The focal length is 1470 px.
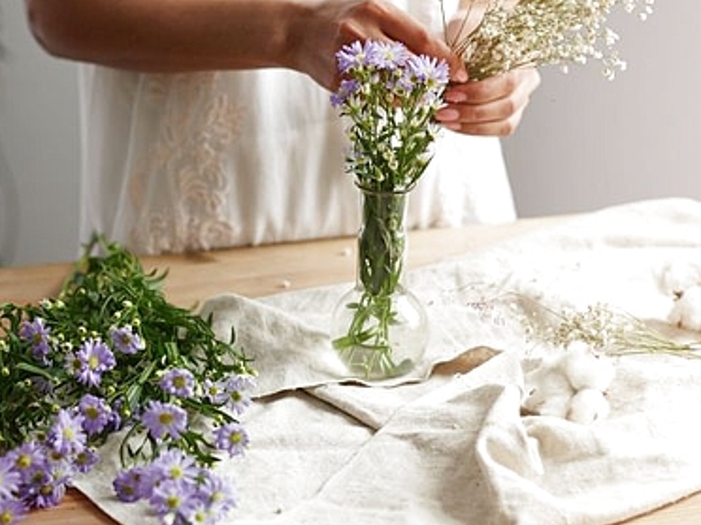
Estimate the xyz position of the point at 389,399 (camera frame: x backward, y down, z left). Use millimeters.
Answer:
(-1183, 111, -31)

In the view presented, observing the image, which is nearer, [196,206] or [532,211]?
[196,206]

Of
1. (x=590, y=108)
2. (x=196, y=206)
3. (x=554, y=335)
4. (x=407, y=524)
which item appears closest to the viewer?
(x=407, y=524)

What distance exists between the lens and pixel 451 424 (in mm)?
1121

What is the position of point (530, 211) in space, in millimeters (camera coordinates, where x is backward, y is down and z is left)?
(-2360, -82, -289)

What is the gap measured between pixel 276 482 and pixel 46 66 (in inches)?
69.6

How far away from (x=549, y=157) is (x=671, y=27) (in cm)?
32

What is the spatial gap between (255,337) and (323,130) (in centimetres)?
39

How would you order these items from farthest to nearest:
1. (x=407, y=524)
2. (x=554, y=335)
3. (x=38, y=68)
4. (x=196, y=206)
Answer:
(x=38, y=68), (x=196, y=206), (x=554, y=335), (x=407, y=524)

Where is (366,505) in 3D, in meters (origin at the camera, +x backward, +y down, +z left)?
(-1.04, 0.17, -0.01)

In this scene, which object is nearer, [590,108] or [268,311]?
[268,311]

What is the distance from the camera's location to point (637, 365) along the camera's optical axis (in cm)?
122

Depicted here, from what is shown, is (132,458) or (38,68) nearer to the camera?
(132,458)

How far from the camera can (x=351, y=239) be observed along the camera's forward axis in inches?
62.8

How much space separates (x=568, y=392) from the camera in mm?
1170

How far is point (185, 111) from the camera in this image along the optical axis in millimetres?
1563

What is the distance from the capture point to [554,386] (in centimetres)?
117

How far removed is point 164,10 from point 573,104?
2.97 ft

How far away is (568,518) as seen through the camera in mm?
997

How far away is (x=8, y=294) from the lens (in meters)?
1.44

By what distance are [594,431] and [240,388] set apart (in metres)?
0.28

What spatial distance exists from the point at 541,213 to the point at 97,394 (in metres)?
1.35

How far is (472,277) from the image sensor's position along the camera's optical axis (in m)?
1.41
